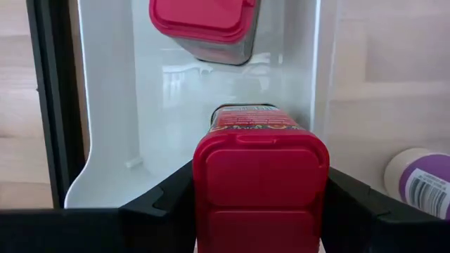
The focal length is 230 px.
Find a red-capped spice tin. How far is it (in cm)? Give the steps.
Location: (260, 175)
Opposite edges: (193, 178), (327, 178)
Size in the image = 327 - 193 = 134 px
True size ≈ 4.5 cm
Distance from the camera = focal length · true size / size in the image = 230 · 4.5 / 134 = 7.7 cm
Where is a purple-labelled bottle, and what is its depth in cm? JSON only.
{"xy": [422, 183], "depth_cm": 15.1}
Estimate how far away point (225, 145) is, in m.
0.074
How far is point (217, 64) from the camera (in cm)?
19.4
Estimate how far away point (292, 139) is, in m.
0.073
